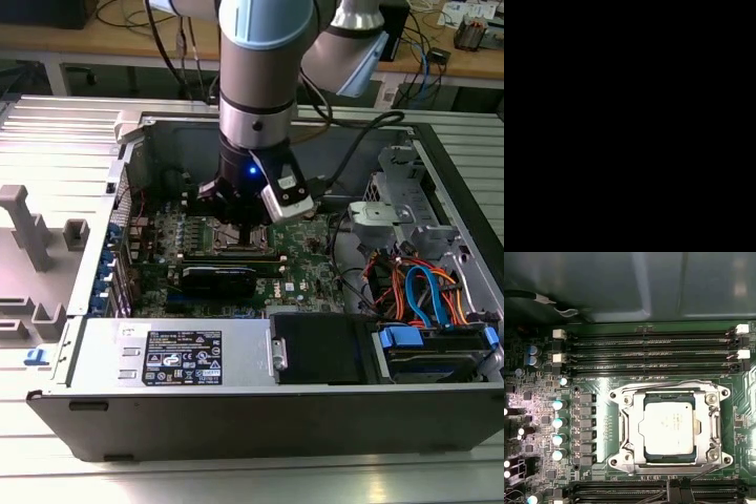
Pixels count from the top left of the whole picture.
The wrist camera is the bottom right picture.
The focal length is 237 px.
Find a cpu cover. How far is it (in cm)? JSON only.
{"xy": [712, 416], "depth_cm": 19.3}
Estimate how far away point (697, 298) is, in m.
0.17
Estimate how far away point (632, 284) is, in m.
0.15
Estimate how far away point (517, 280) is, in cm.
14.4
